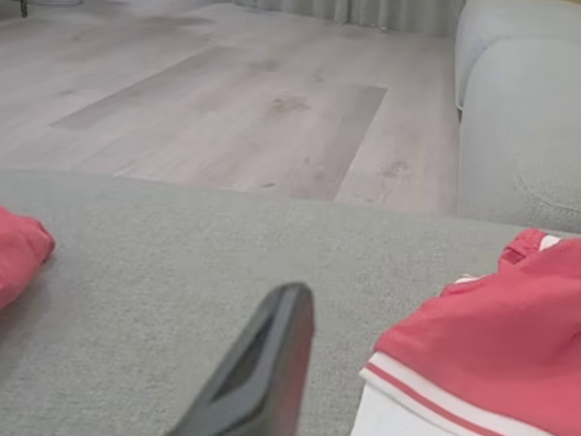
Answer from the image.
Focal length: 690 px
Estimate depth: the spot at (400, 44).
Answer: Roughly 3.34 m from the viewpoint.
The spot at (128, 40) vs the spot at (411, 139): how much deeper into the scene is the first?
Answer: 0.86 m behind.
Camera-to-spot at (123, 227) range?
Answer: About 0.46 m from the camera.
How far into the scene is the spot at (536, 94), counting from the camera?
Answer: Its depth is about 1.01 m.
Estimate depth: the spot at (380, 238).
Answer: 0.45 m from the camera.
